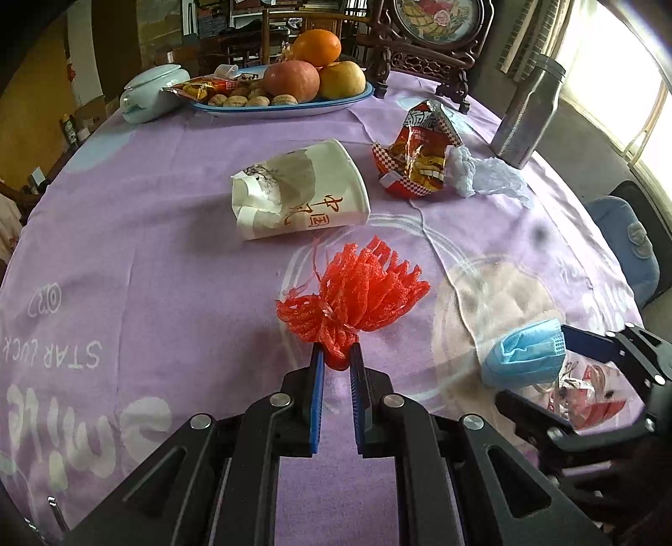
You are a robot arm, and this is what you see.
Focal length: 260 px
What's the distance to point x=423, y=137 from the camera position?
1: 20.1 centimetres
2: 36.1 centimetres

1

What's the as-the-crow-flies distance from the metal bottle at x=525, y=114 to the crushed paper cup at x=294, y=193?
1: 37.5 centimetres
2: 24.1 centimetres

1

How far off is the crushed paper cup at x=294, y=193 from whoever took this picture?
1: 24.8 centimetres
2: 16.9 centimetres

2

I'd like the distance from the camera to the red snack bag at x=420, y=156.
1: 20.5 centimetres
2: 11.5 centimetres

1

